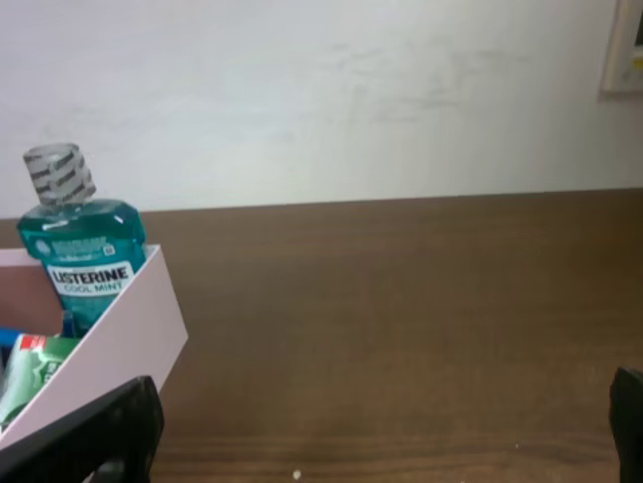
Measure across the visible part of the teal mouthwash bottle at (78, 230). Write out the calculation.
Real span ≈ 7.1 cm
Opposite edges: (32, 256), (125, 204)
Span in the image = √((125 − 32)² + (256 − 204)²) = 107 px
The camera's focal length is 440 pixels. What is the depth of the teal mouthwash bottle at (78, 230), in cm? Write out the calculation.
Distance from the camera = focal length × real span ÷ span in the image = 440 × 7.1 ÷ 107 = 29.2 cm
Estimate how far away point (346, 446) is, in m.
0.28
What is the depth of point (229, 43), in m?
0.53
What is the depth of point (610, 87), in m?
0.56
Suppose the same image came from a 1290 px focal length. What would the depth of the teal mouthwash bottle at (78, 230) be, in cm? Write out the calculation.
Distance from the camera = focal length × real span ÷ span in the image = 1290 × 7.1 ÷ 107 = 85.6 cm
